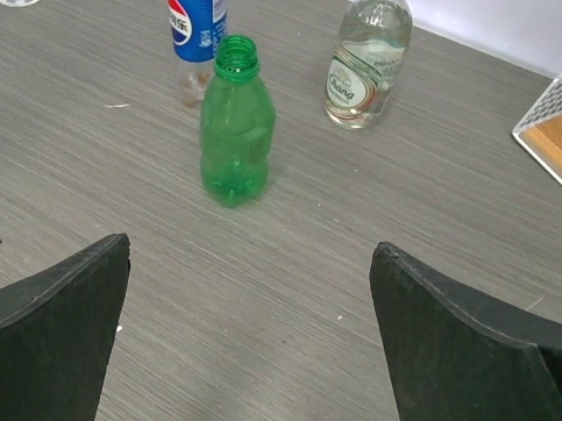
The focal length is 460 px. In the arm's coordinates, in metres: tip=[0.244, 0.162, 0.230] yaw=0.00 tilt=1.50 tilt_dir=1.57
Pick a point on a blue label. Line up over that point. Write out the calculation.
Blue label: pixel (198, 15)
Where the gripper would land: (238, 399)
Gap right in the image ≈ -0.042 m
Gap up in the image ≈ 0.278 m
Image right, in the arm's axes = (cos(yaw), sin(yaw)) = (cos(0.00), sin(0.00)) = (1.000, 0.000)
Image up, in the arm's axes = (-sin(yaw), cos(yaw)) = (0.000, 1.000)
Move = gap right × image right + gap up × image up = -0.042 × (1.000, 0.000) + 0.278 × (0.000, 1.000) = (-0.042, 0.278) m
New position = tip + move = (0.244, 0.162) + (-0.042, 0.278) = (0.202, 0.440) m
Distance to move = √((-0.042)² + 0.278²) = 0.281 m
Already lined up (within 0.02 m)? 0.281 ≥ 0.02, so no
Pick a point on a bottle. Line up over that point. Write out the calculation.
Bottle: pixel (376, 26)
Where the gripper would land: (238, 399)
Gap right in the image ≈ 0.109 m
Gap up in the image ≈ 0.270 m
Image right, in the arm's axes = (cos(yaw), sin(yaw)) = (cos(0.00), sin(0.00)) = (1.000, 0.000)
Image up, in the arm's axes = (-sin(yaw), cos(yaw)) = (0.000, 1.000)
Move = gap right × image right + gap up × image up = 0.109 × (1.000, 0.000) + 0.270 × (0.000, 1.000) = (0.109, 0.270) m
New position = tip + move = (0.244, 0.162) + (0.109, 0.270) = (0.353, 0.432) m
Distance to move = √(0.109² + 0.270²) = 0.291 m
Already lined up (within 0.02 m)? 0.291 ≥ 0.02, so no
